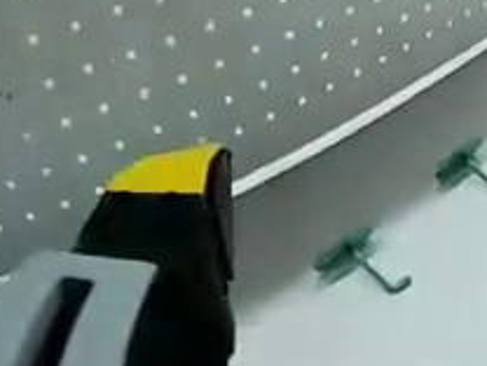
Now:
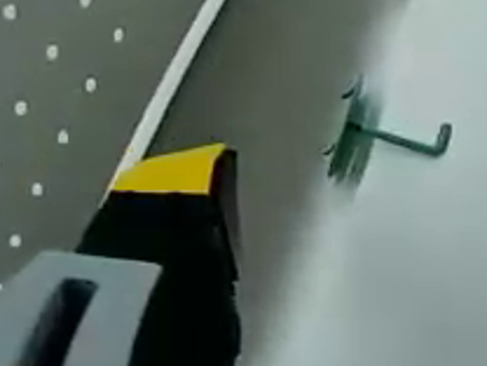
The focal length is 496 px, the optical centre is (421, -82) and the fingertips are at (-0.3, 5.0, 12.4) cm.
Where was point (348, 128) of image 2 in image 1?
[346, 249]
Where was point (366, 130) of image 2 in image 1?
[358, 258]
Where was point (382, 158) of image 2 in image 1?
[357, 278]
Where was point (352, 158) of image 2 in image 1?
[339, 269]
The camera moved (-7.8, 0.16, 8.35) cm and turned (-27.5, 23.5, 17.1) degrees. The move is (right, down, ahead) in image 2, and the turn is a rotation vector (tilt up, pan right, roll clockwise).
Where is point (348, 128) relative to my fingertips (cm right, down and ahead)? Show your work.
Same point in image 1: (346, 249)
Lens distortion: too large to triangulate
Depth by eye ≈ 18.4 cm
Right of the camera ≈ -2.9 cm
Down from the camera ≈ 8.4 cm
Offset = (right, down, depth) - fingertips = (-2.9, 8.4, 18.4) - (-0.3, 5.0, 12.4) = (-2.6, 3.4, 6.0) cm
Would closing now pinch that exact spot? no
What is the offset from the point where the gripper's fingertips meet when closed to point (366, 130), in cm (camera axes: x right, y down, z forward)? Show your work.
Same point in image 1: (358, 258)
Lens distortion: too large to triangulate
Depth by eye ≈ 18.7 cm
Right of the camera ≈ -2.2 cm
Down from the camera ≈ 8.5 cm
Offset = (right, down, depth) - fingertips = (-2.2, 8.5, 18.7) - (-0.3, 5.0, 12.4) = (-1.9, 3.5, 6.3) cm
Would closing now pinch that exact spot? no
